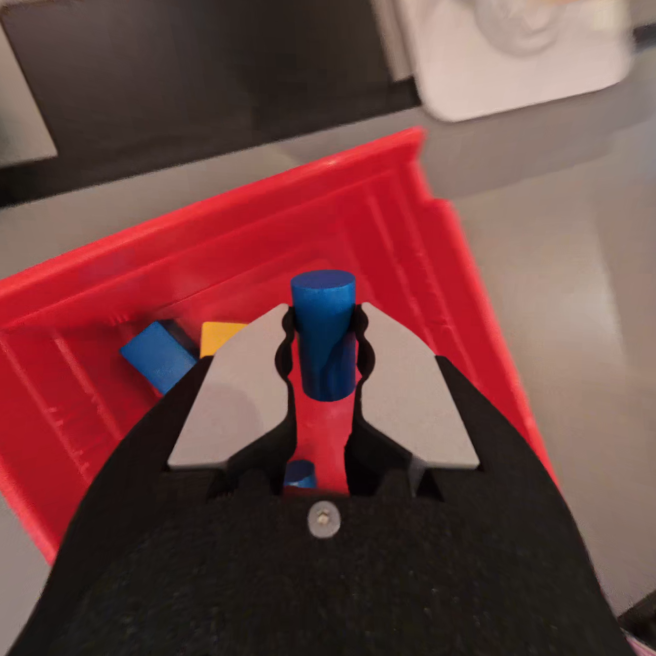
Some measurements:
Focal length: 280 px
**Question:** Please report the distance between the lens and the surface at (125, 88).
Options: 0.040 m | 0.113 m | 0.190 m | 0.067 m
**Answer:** 0.190 m

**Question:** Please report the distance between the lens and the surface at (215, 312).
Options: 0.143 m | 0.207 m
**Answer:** 0.207 m

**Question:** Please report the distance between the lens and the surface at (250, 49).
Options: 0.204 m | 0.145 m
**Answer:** 0.204 m

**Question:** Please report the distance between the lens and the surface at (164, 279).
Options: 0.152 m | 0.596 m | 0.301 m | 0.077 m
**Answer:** 0.152 m

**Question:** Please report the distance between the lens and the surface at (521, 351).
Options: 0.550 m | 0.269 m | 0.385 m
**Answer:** 0.269 m

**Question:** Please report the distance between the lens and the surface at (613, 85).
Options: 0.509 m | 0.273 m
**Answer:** 0.273 m

